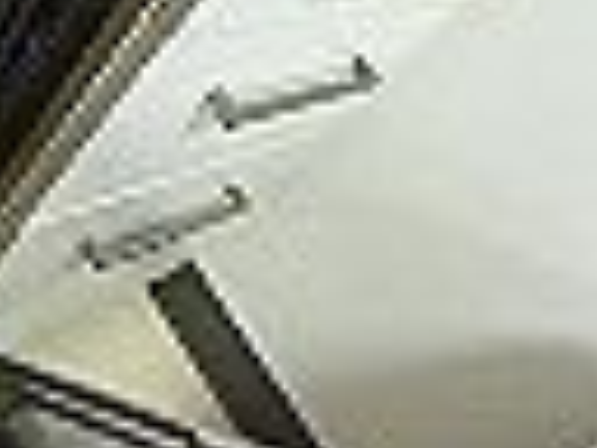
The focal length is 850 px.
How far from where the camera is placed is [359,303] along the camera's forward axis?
116.3 cm

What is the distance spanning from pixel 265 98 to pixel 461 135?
0.339 metres

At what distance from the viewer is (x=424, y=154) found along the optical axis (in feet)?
3.510

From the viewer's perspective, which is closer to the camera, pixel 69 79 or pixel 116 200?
pixel 69 79

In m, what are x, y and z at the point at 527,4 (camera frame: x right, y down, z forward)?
(0.255, -0.249, 0.974)

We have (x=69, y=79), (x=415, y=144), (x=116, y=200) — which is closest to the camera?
(x=69, y=79)

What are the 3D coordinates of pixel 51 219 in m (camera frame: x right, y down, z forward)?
(-0.224, -0.004, 0.746)

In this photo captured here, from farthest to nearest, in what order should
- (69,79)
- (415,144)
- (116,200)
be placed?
1. (415,144)
2. (116,200)
3. (69,79)

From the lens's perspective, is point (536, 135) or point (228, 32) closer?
point (228, 32)

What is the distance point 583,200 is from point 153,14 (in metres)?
0.600

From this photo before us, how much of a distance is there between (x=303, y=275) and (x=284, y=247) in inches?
1.87

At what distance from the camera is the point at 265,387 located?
1.272m

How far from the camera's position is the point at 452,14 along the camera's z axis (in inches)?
40.02

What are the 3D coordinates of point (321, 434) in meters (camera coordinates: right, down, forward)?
(0.030, 0.300, 1.240)

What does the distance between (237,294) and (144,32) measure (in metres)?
0.735

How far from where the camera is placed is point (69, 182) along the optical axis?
70.4 cm

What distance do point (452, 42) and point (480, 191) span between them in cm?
18.2

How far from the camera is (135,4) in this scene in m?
0.552

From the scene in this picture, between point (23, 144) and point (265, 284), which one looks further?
point (265, 284)

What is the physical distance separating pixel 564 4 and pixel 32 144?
0.618m

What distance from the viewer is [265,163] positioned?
104.9cm

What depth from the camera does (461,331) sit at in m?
1.092

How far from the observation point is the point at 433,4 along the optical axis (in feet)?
3.060
